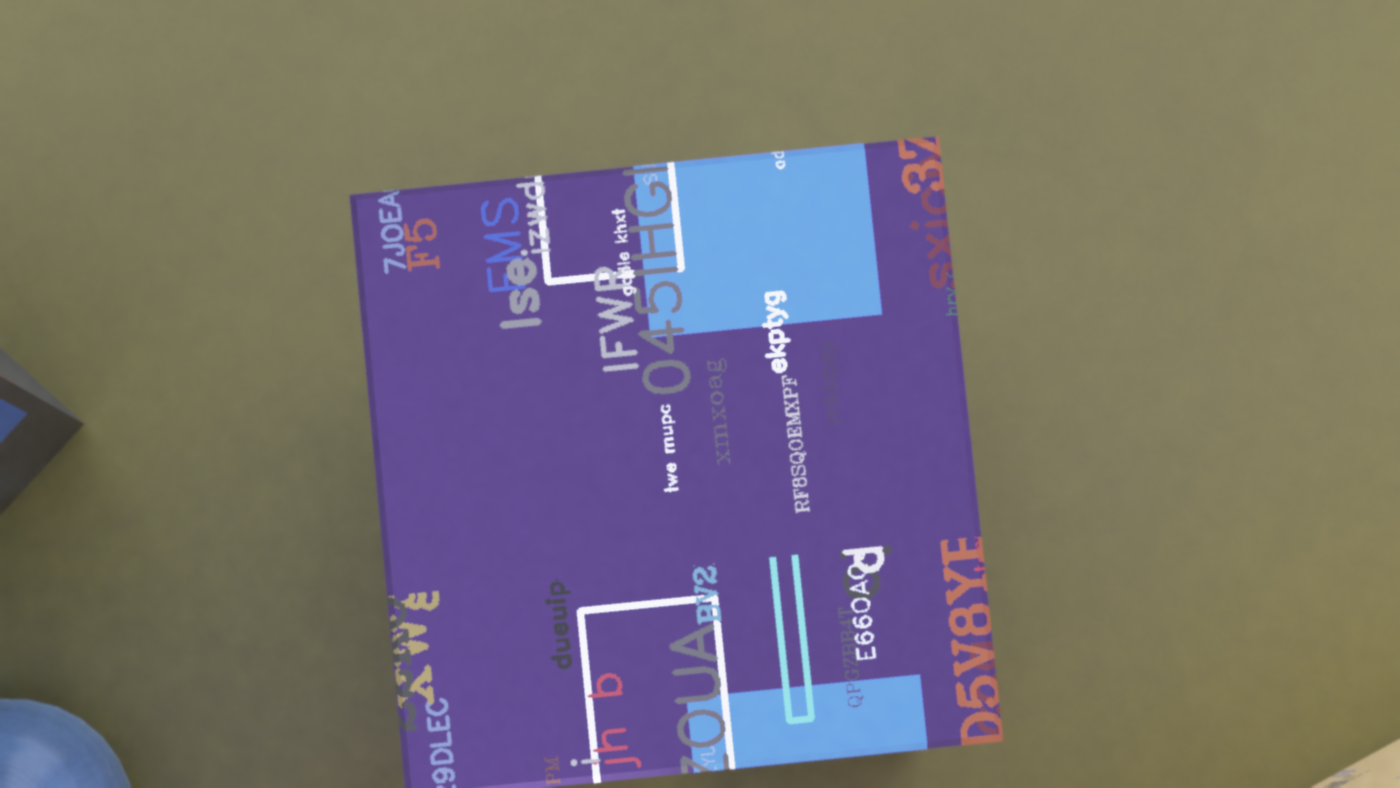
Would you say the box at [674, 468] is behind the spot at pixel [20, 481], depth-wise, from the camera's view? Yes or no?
no
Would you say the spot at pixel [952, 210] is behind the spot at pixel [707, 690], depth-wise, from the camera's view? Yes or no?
yes
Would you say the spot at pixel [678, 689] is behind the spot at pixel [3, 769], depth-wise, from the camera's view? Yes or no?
no
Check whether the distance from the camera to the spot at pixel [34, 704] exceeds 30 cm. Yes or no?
yes
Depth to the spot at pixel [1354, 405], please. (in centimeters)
66.1
